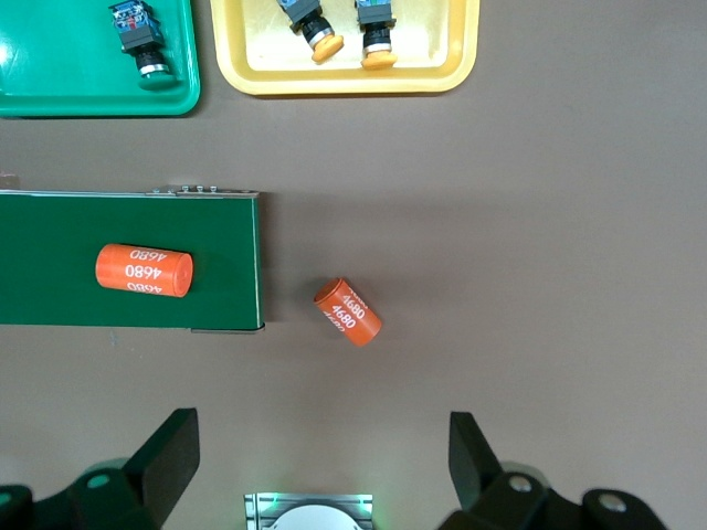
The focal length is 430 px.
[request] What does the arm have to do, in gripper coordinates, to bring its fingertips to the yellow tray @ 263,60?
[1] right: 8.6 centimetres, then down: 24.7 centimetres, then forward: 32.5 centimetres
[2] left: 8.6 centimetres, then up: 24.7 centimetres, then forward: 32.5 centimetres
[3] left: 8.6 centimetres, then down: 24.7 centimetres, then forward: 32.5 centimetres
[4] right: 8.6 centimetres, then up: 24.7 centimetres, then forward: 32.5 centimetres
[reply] [2] left: 8.6 centimetres, then up: 24.7 centimetres, then forward: 32.5 centimetres
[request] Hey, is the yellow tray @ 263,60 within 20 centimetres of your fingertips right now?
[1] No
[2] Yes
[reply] [1] No
